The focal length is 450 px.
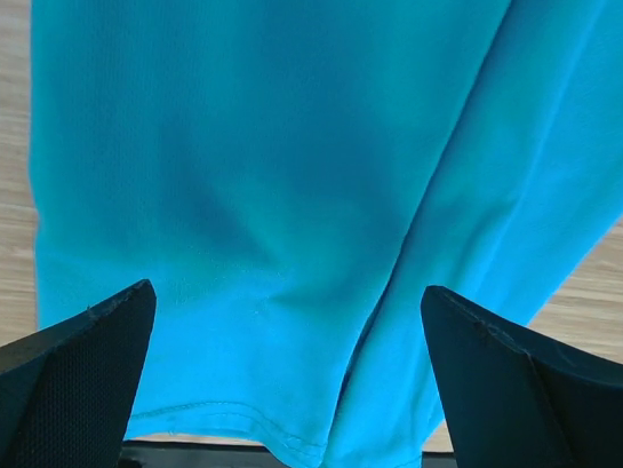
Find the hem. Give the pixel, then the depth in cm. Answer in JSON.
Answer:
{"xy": [280, 442], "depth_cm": 21.7}

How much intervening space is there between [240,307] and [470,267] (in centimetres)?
9.4

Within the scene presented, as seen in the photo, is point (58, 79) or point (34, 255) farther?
point (34, 255)

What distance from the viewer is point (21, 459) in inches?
2.89

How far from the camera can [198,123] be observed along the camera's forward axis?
0.458 feet

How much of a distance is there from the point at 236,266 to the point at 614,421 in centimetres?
13.0

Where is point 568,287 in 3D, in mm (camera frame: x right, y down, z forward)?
(114, 24, 200)

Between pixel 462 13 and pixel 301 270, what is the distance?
10.2 cm

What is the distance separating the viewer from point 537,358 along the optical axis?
8.6cm

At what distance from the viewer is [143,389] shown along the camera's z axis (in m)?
0.203

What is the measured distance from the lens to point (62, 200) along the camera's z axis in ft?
0.488

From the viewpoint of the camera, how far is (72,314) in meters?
0.175

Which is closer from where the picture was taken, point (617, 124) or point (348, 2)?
point (348, 2)

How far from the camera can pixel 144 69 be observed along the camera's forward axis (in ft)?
0.424

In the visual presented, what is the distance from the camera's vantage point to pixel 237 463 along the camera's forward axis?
0.250 m

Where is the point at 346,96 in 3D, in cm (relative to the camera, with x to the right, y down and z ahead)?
(1.1, -4.3, 14.0)

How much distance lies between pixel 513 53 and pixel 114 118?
12.3 centimetres

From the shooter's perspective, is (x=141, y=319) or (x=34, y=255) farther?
(x=34, y=255)
